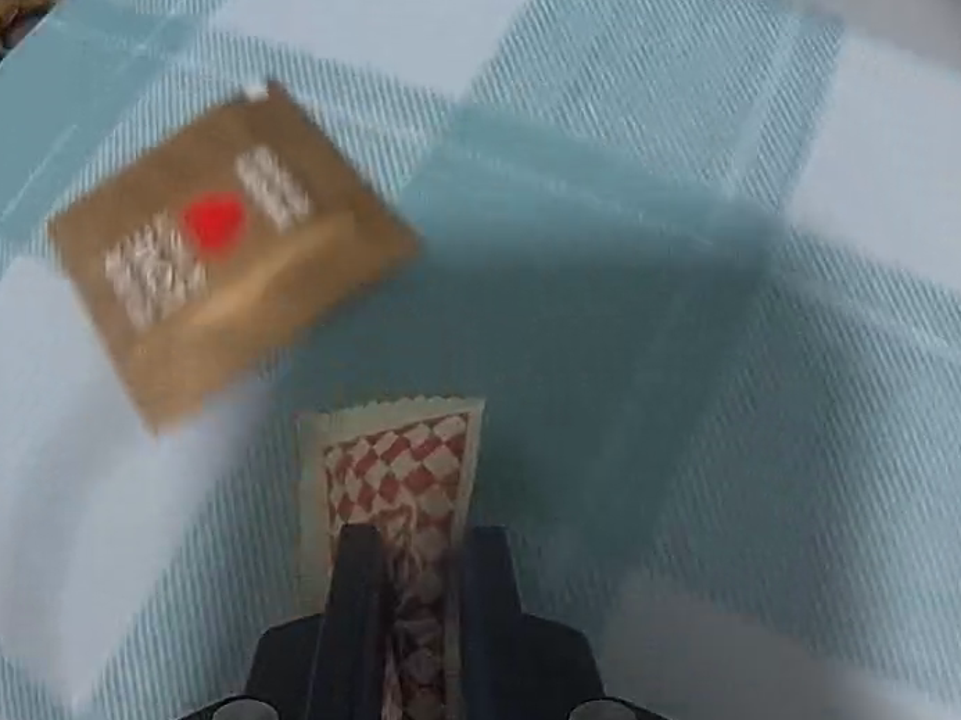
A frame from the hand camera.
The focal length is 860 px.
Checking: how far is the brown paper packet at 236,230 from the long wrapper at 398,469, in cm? Close to 5.9 centimetres.
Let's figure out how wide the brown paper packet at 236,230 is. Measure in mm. I'd estimate 59 millimetres.
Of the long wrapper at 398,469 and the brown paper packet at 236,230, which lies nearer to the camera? That's the long wrapper.
